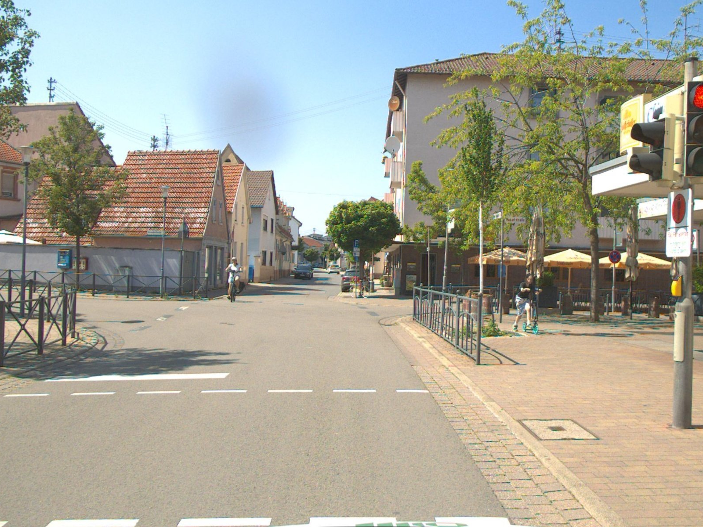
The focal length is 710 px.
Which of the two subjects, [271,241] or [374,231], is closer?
[374,231]

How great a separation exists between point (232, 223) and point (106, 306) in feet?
66.5

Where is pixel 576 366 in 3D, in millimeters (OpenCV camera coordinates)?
(3231, 1417, 10110)

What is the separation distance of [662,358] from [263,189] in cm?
5001

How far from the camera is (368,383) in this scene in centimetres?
885

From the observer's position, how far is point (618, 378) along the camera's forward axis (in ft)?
29.9

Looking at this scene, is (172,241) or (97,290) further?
(172,241)

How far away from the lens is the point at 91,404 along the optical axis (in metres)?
7.61

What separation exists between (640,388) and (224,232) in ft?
120

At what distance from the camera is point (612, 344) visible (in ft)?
42.7

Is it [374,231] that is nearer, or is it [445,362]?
[445,362]

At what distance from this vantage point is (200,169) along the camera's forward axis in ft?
133

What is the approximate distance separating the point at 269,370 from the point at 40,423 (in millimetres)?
3735

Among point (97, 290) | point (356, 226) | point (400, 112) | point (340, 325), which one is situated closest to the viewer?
point (340, 325)

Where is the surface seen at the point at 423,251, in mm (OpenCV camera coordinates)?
(4103, -637, 40367)

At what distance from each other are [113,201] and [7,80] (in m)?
23.5

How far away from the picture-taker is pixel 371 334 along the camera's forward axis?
16.1 metres

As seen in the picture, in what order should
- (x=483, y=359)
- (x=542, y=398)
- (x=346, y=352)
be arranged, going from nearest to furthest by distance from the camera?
(x=542, y=398), (x=483, y=359), (x=346, y=352)

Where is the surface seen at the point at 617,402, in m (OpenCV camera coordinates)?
(2.81, 1.40, 7.42)

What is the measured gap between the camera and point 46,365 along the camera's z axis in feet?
36.0

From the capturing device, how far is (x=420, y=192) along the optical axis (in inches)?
1369

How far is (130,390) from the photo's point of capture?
8.55 m

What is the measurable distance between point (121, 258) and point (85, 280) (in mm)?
2169
